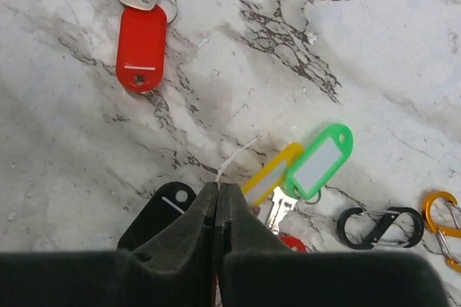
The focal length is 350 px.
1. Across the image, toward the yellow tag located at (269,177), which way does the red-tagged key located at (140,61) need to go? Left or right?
right
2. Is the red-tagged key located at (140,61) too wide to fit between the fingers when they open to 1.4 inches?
No.
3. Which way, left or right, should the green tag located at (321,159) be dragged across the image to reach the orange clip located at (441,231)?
right
